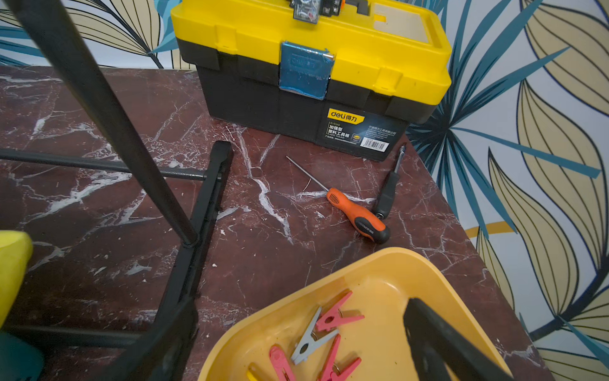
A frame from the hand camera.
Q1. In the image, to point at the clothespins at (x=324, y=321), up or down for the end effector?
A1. down

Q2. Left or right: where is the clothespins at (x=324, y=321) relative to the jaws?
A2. right

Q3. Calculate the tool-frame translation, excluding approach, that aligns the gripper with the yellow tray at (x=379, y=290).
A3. 9.8 cm right; 13.6 cm down

